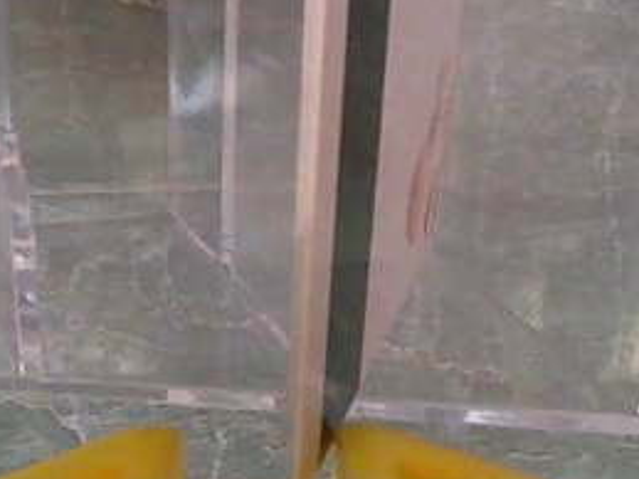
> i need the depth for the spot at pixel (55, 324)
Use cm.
The camera is separated from the spot at pixel (55, 324) by 16.3 centimetres.
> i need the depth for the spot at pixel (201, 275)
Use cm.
The camera is separated from the spot at pixel (201, 275) by 16.3 centimetres.
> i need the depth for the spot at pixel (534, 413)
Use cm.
The camera is separated from the spot at pixel (534, 413) by 19.0 centimetres.
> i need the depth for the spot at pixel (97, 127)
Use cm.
The camera is separated from the spot at pixel (97, 127) by 14.7 centimetres.
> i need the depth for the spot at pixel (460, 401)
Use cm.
The camera is separated from the spot at pixel (460, 401) by 18.5 centimetres.
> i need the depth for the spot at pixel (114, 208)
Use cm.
The camera is separated from the spot at pixel (114, 208) by 15.4 centimetres.
